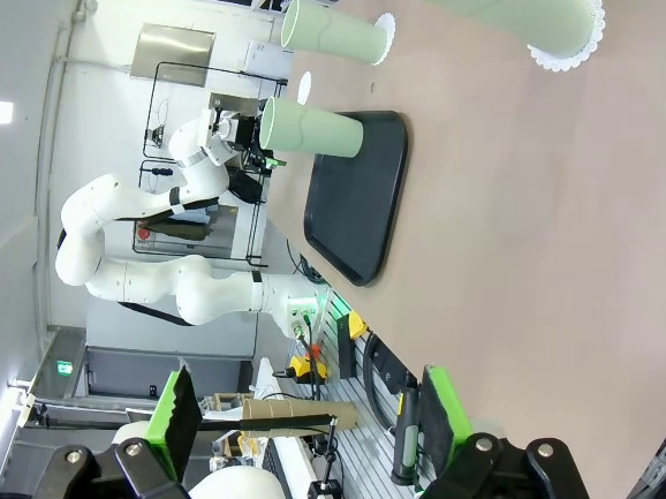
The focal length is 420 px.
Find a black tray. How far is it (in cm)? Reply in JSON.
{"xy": [355, 193], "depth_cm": 68.2}
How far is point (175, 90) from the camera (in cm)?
396.0
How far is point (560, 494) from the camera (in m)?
0.071
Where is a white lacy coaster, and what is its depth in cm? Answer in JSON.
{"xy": [552, 63], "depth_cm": 30.3}
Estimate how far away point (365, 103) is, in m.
0.675
